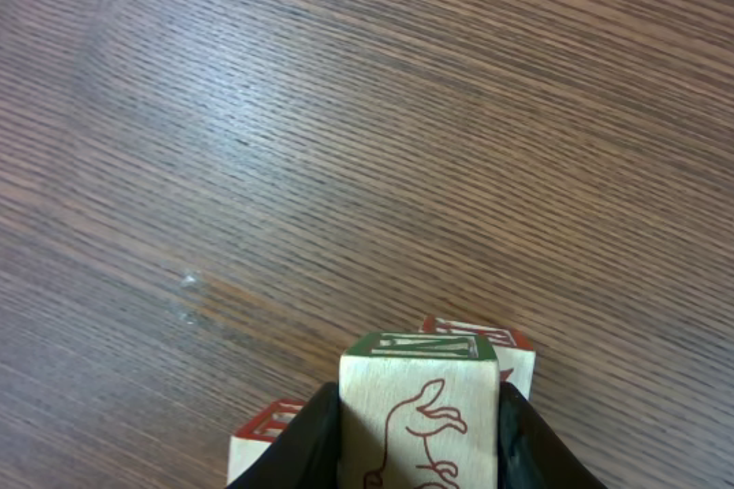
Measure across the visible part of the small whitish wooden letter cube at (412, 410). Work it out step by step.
Physical span ≈ 2.9 cm
Opposite edges: (342, 410), (496, 410)
Apparent span = 496 − 342 = 154 px
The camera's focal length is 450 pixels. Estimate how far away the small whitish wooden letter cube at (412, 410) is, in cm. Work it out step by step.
Depth = focal length × physical span / apparent span = 450 × 2.9 / 154 = 8.5 cm
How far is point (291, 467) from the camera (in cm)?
6.1
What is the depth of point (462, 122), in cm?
14.3
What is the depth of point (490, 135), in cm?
14.2
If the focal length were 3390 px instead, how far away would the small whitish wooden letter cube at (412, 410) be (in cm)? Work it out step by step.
Depth = focal length × physical span / apparent span = 3390 × 2.9 / 154 = 63.8 cm
